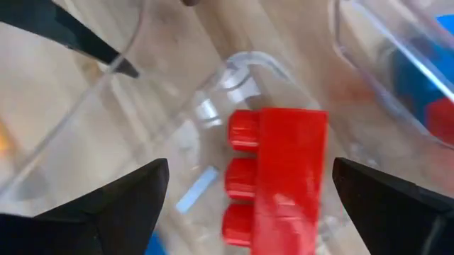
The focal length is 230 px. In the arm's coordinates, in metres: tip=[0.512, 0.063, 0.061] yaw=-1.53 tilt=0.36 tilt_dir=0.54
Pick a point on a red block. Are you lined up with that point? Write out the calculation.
Red block: at (274, 180)
Going straight down, the gripper lands at: (257, 157)
Offset right in the picture ≈ 0.011 m
Offset up in the picture ≈ -0.012 m
Picture right, in the arm's axes = (cos(yaw), sin(yaw)) = (cos(-1.53), sin(-1.53)) = (0.041, -0.999)
Picture up, in the arm's axes = (-sin(yaw), cos(yaw)) = (0.999, 0.041)
Move = offset right × picture right + offset up × picture up = 0.011 × (0.041, -0.999) + (-0.012) × (0.999, 0.041) = (-0.012, -0.011) m
Target = tip + move = (0.512, 0.063) + (-0.012, -0.011) = (0.500, 0.052) m
Length of the move = √((-0.012)² + (-0.011)²) = 0.016 m
Lined up (within 0.02 m)? 0.016 < 0.02, so yes
